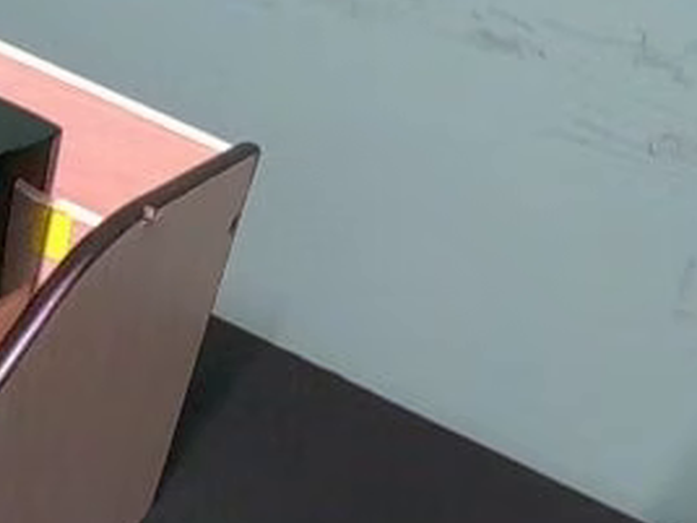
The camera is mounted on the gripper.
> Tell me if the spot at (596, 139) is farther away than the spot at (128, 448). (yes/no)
yes
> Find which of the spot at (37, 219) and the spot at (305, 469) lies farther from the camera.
It's the spot at (305, 469).
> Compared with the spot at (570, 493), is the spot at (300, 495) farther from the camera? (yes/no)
no
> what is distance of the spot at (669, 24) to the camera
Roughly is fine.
40 cm.
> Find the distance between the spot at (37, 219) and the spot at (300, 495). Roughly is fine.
roughly 18 cm
